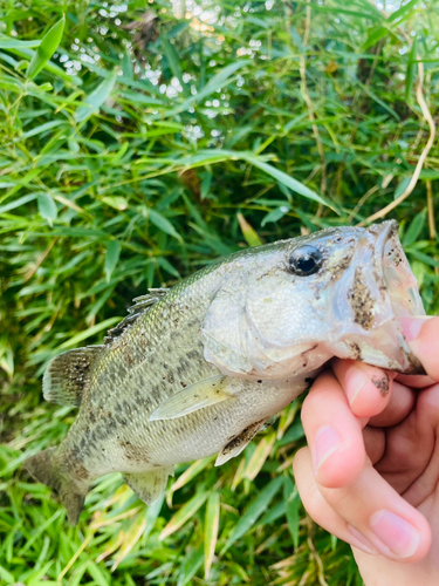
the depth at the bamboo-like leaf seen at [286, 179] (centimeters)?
30.1 cm
